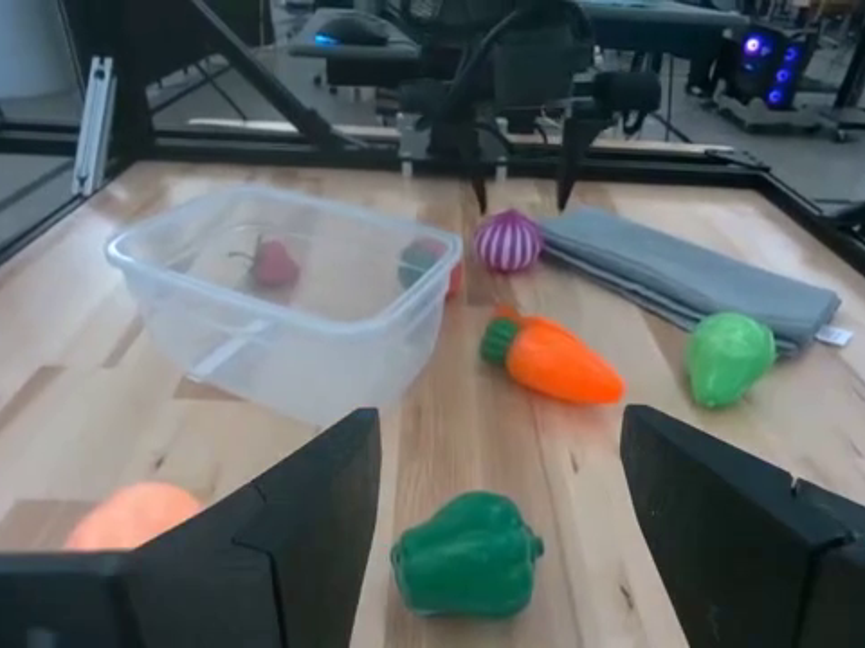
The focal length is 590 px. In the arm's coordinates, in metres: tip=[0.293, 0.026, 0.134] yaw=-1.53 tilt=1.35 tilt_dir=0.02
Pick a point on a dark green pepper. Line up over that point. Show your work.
Dark green pepper: pixel (464, 558)
Spot straight below the gripper: below the image
Gap right in the image ≈ 0.006 m
Gap up in the image ≈ 0.054 m
Image right, in the arm's axes = (cos(yaw), sin(yaw)) = (cos(-1.53), sin(-1.53)) = (0.041, -0.999)
Image up, in the arm's axes = (-sin(yaw), cos(yaw)) = (0.999, 0.041)
Move = gap right × image right + gap up × image up = 0.006 × (0.041, -0.999) + 0.054 × (0.999, 0.041) = (0.054, -0.004) m
New position = tip + move = (0.293, 0.026) + (0.054, -0.004) = (0.347, 0.022) m
Distance to move = √(0.054² + (-0.004)²) = 0.054 m
Lined up before the move (within 0.02 m)? 0.054 ≥ 0.02, so no
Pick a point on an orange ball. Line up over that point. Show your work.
Orange ball: pixel (146, 506)
Spot straight below the gripper: below the image
Gap right in the image ≈ -0.114 m
Gap up in the image ≈ 0.066 m
Image right, in the arm's axes = (cos(yaw), sin(yaw)) = (cos(-1.53), sin(-1.53)) = (0.041, -0.999)
Image up, in the arm's axes = (-sin(yaw), cos(yaw)) = (0.999, 0.041)
Move = gap right × image right + gap up × image up = -0.114 × (0.041, -0.999) + 0.066 × (0.999, 0.041) = (0.061, 0.117) m
New position = tip + move = (0.293, 0.026) + (0.061, 0.117) = (0.354, 0.143) m
Distance to move = √(0.061² + 0.117²) = 0.132 m
Lined up before the move (within 0.02 m)? 0.132 ≥ 0.02, so no
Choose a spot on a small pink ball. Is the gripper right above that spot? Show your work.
Small pink ball: pixel (507, 240)
Spot straight below the gripper: below the image
Gap right in the image ≈ 0.048 m
Gap up in the image ≈ 0.349 m
Image right, in the arm's axes = (cos(yaw), sin(yaw)) = (cos(-1.53), sin(-1.53)) = (0.041, -0.999)
Image up, in the arm's axes = (-sin(yaw), cos(yaw)) = (0.999, 0.041)
Move = gap right × image right + gap up × image up = 0.048 × (0.041, -0.999) + 0.349 × (0.999, 0.041) = (0.351, -0.034) m
New position = tip + move = (0.293, 0.026) + (0.351, -0.034) = (0.644, -0.008) m
Distance to move = √(0.351² + (-0.034)²) = 0.353 m
Lined up (within 0.02 m)? 0.353 ≥ 0.02, so no
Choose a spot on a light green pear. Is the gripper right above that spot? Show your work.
Light green pear: pixel (730, 351)
Spot straight below the gripper: below the image
Gap right in the image ≈ 0.167 m
Gap up in the image ≈ 0.199 m
Image right, in the arm's axes = (cos(yaw), sin(yaw)) = (cos(-1.53), sin(-1.53)) = (0.041, -0.999)
Image up, in the arm's axes = (-sin(yaw), cos(yaw)) = (0.999, 0.041)
Move = gap right × image right + gap up × image up = 0.167 × (0.041, -0.999) + 0.199 × (0.999, 0.041) = (0.206, -0.159) m
New position = tip + move = (0.293, 0.026) + (0.206, -0.159) = (0.499, -0.133) m
Distance to move = √(0.206² + (-0.159)²) = 0.260 m
Lined up (within 0.02 m)? 0.260 ≥ 0.02, so no
